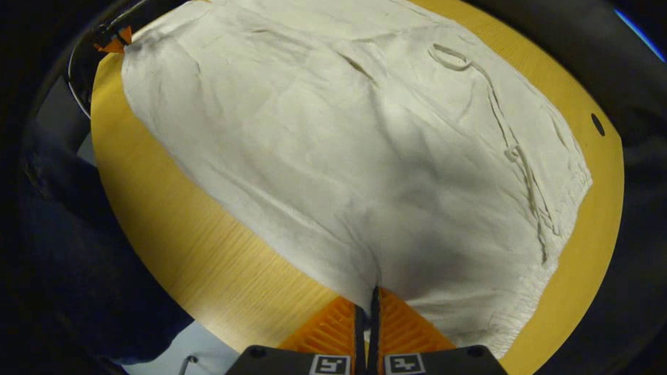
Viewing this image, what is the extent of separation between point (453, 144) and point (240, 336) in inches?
11.72

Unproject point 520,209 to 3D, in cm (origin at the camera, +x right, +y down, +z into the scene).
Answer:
(17.1, 2.2, 16.1)

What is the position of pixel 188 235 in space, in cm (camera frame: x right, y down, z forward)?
(-14.5, 5.1, 19.1)

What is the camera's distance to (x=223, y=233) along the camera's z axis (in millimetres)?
188

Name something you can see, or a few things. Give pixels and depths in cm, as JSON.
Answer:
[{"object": "trousers", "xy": [364, 147], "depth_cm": 17.8}, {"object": "drawstring", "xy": [514, 147], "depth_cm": 17.4}]

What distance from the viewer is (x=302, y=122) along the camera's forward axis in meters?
0.18

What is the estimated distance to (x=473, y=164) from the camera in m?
0.17

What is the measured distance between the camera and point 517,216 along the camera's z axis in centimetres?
16.0

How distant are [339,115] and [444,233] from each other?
139mm

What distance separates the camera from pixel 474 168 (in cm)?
16.8

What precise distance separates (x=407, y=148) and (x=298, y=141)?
87mm

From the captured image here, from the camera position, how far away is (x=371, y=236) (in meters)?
0.17

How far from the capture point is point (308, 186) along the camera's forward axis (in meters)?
0.18

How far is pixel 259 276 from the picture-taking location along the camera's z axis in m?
0.18

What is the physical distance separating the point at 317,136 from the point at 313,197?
0.06 m
